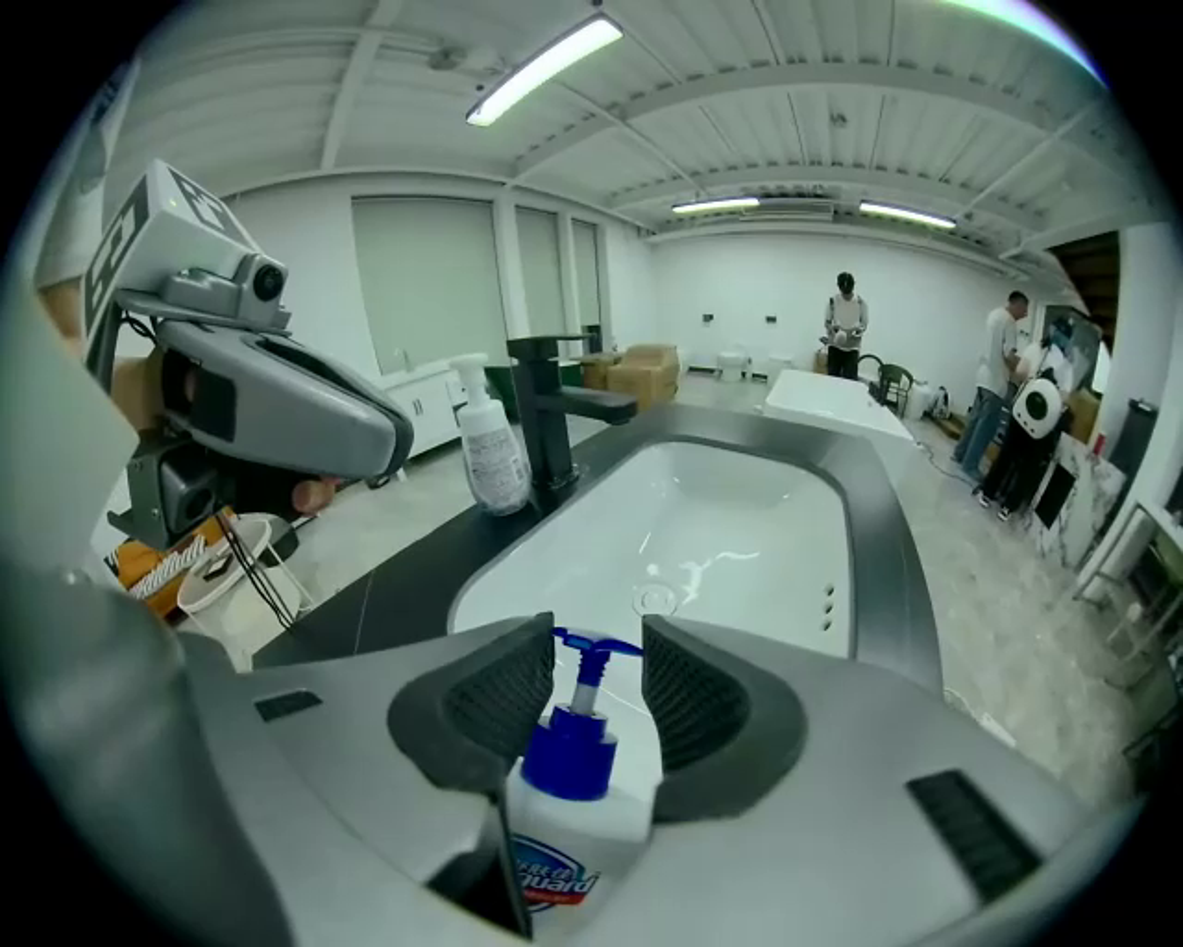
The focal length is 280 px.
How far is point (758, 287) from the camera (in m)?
3.57
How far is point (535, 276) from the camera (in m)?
3.08
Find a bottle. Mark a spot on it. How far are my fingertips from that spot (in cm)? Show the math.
Where the fingertips would meet: at (580, 609), depth ≈ 10.7 cm
Bottle: at (494, 465), depth ≈ 28.3 cm
Forward = object depth − fingertip depth = 28.3 − 10.7 = 17.6 cm
Right of the fingertips ≈ -10.2 cm
Down from the fingertips ≈ -6.7 cm
Distance = √(forward² + right² + down²) = √(17.6² + (-10.2)² + (-6.7)²) = 21.4 cm
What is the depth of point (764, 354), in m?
3.99
